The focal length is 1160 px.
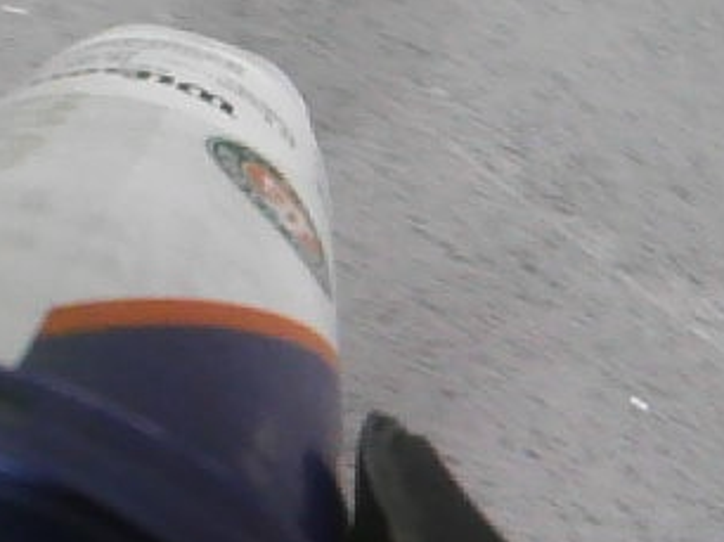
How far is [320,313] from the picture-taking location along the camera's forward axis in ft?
0.463

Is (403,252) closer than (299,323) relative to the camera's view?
No

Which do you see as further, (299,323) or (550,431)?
(550,431)

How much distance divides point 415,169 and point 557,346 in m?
0.068

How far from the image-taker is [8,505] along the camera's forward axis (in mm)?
79

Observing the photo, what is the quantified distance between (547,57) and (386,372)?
115 mm

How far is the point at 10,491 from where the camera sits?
0.257ft

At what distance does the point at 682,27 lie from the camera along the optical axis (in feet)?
1.249

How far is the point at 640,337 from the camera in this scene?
13.79 inches

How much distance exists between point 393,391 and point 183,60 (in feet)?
0.547

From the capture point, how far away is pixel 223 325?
0.373 feet

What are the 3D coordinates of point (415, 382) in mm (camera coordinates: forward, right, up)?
(337, 15, -32)

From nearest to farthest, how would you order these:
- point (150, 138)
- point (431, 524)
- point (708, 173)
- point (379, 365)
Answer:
1. point (431, 524)
2. point (150, 138)
3. point (379, 365)
4. point (708, 173)

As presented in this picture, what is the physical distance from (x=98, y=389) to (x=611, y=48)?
309mm

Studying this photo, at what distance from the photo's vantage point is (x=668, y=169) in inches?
14.42

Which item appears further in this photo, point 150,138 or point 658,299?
point 658,299

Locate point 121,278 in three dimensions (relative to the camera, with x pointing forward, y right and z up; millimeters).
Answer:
(110, -23, -1)

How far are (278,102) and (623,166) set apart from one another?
186 mm

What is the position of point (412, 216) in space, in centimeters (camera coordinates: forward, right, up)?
(35.0, 1.5, 1.6)

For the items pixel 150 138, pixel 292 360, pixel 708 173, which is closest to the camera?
pixel 292 360

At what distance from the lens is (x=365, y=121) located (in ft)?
1.169

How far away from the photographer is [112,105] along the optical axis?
0.505ft

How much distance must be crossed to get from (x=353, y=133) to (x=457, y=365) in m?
0.077
